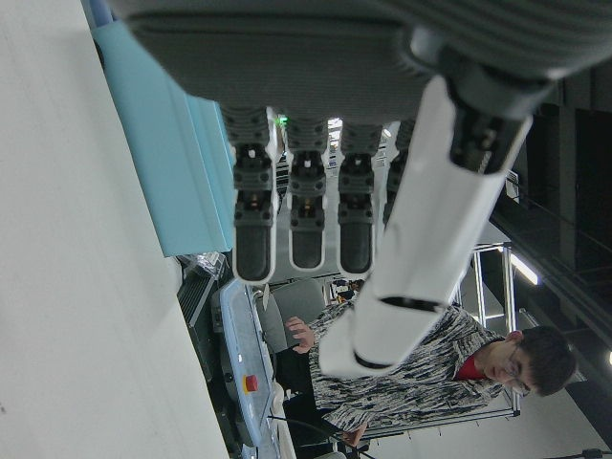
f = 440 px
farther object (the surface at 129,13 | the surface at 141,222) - The surface at 141,222
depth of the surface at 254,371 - 89.9 cm
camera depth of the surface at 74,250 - 41.5 cm
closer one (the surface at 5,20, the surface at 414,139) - The surface at 414,139
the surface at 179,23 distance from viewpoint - 7.2 cm
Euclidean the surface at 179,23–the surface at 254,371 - 89.3 cm
